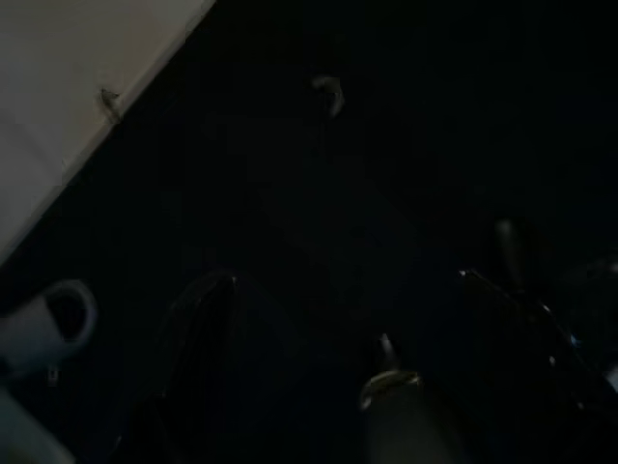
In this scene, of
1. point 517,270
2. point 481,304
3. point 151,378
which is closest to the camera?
point 151,378

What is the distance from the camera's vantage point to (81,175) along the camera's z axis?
66.2 centimetres

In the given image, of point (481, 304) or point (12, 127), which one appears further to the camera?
point (12, 127)

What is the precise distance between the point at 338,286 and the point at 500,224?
0.279 metres

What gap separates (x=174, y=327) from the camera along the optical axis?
0.077 meters

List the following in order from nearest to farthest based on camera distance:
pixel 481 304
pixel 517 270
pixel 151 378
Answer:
pixel 151 378 < pixel 481 304 < pixel 517 270

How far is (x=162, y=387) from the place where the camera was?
0.066 metres

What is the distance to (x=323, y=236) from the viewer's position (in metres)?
0.645

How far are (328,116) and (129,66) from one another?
355mm

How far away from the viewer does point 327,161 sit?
648 mm

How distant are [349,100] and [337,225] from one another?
21.0 centimetres

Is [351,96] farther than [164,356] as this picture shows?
Yes

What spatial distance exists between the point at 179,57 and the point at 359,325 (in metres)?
0.544

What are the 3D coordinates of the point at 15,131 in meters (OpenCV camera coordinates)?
(-0.522, -0.172, 0.674)

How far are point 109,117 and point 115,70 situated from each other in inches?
3.28

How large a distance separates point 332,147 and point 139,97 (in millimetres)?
343

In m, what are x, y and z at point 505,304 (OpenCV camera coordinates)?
(0.043, 0.017, 0.089)

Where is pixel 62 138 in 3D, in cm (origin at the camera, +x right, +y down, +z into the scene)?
(-43.8, -15.9, 67.0)

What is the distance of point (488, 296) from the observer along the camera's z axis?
9.2cm

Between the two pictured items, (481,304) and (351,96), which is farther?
(351,96)

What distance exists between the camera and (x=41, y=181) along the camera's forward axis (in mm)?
670

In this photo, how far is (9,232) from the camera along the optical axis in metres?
0.663

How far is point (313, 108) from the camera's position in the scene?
2.142 ft
